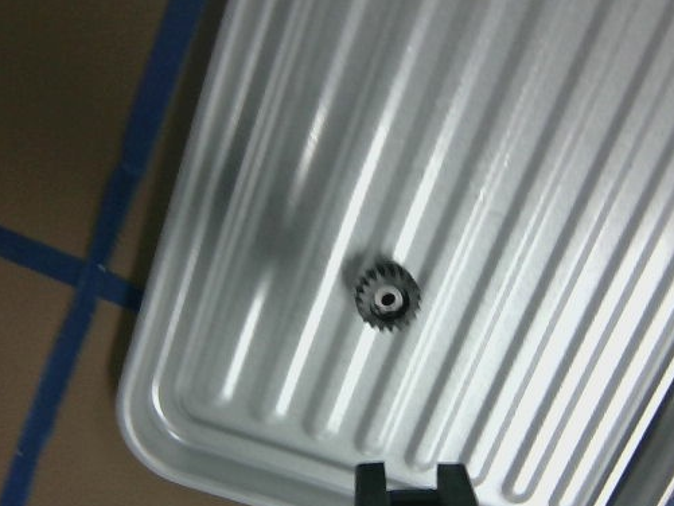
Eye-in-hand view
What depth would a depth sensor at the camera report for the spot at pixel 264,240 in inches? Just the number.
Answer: 8
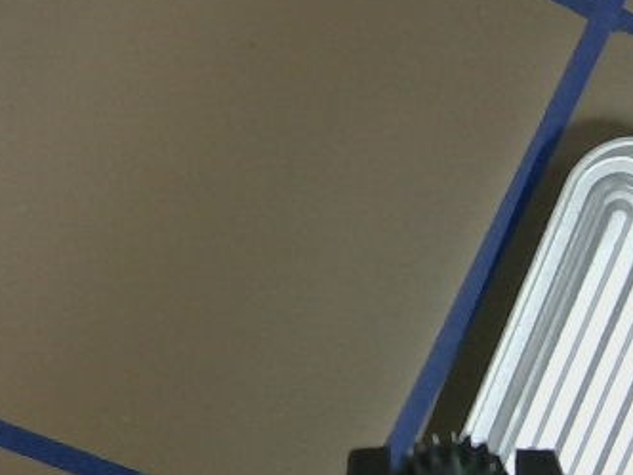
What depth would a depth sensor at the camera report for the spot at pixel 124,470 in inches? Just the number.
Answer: 14
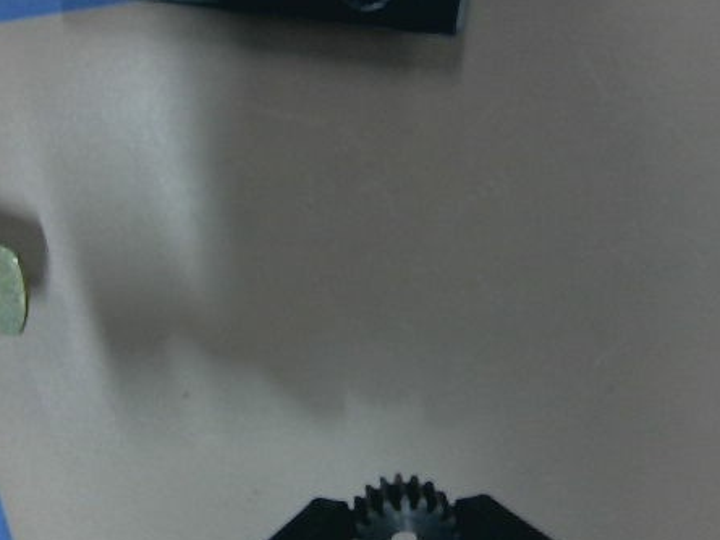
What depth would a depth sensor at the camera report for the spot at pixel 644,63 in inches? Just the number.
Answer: 7
